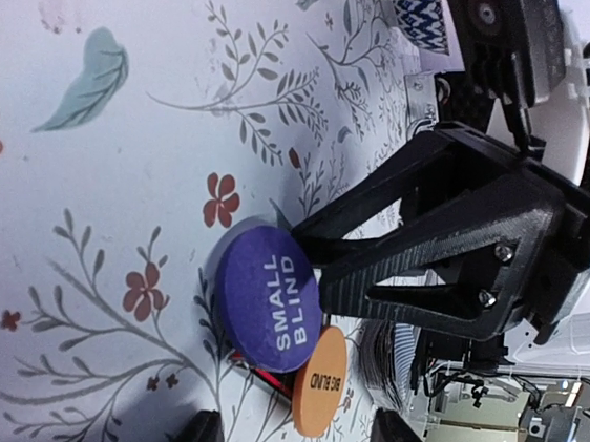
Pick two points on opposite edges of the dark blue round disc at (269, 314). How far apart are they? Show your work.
Real size ≈ 4.5 cm
Edges: (258, 227), (277, 372)
Size in pixels = √((277 - 258)² + (372 - 227)²) = 146 px
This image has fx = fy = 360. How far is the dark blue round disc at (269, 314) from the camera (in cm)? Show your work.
Distance = focal length · real size / size in pixels = 360 · 4.5 / 146 = 11.1 cm
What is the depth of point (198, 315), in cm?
9.3
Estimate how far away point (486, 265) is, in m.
0.119
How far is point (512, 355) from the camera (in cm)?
43.3
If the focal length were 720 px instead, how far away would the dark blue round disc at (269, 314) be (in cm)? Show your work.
Distance = focal length · real size / size in pixels = 720 · 4.5 / 146 = 22.2 cm
